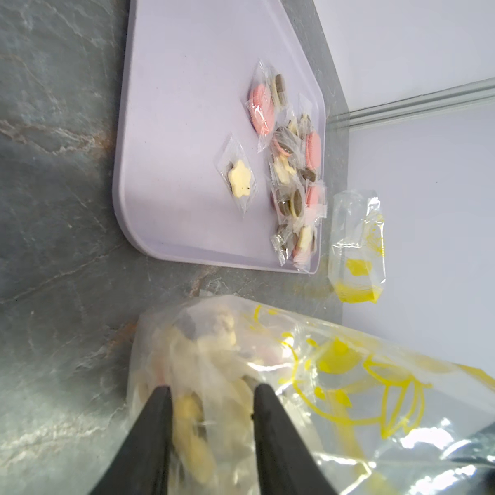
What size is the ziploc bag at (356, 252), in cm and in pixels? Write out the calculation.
Physical span ≈ 19.6 cm
Edge pixels: (356, 190), (356, 302)
Span in pixels = 302 − 190 = 112 px
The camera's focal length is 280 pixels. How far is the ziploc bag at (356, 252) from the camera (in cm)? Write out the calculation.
Depth = focal length × physical span / span in pixels = 280 × 19.6 / 112 = 49.0 cm
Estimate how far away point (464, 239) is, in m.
0.62
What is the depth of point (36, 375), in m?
0.12
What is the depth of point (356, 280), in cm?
52.5
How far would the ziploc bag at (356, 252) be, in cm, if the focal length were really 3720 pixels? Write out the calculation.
Depth = focal length × physical span / span in pixels = 3720 × 19.6 / 112 = 651.0 cm
